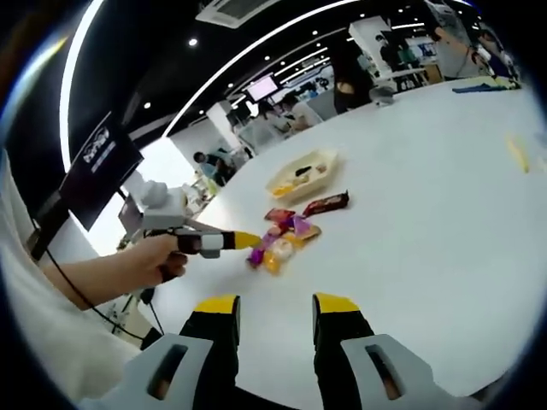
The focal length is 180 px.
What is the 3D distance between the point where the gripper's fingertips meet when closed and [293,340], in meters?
0.096

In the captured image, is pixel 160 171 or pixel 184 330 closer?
pixel 184 330

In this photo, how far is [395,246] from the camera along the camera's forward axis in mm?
182

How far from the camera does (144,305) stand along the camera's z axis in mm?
443

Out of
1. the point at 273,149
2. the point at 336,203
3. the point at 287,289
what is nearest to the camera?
the point at 287,289

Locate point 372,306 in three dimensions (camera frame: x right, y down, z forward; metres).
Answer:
(0.097, 0.096, 0.147)

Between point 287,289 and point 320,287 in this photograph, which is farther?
point 287,289

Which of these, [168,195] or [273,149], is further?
[273,149]

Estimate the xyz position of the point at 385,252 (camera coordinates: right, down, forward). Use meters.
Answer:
(0.130, 0.049, 0.186)

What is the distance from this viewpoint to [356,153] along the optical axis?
422 mm

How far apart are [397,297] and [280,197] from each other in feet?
1.000

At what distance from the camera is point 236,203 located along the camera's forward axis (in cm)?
65.3

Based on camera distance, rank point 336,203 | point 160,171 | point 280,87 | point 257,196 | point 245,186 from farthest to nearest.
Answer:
point 160,171 > point 280,87 > point 245,186 > point 257,196 > point 336,203

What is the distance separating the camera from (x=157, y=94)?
2.637 m

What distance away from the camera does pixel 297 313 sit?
0.631 feet

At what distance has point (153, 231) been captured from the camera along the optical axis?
0.218m

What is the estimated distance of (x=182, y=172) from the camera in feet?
14.715

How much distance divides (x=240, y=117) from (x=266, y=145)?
2140 millimetres

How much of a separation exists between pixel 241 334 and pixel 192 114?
20.051 ft

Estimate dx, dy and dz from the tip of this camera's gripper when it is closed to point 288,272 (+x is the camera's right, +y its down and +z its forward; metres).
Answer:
(0.006, 0.034, 0.127)

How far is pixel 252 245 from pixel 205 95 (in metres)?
5.645

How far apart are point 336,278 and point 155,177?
5.013 meters

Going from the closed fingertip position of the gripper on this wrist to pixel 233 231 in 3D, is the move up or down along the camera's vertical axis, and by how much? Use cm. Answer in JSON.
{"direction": "up", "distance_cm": 2.5}

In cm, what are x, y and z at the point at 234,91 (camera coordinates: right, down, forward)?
(-132.2, -376.5, 466.4)

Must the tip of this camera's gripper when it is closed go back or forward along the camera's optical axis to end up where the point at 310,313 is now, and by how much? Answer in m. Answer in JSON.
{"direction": "forward", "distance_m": 0.054}

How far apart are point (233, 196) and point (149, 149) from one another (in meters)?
4.855

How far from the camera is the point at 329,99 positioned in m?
1.306
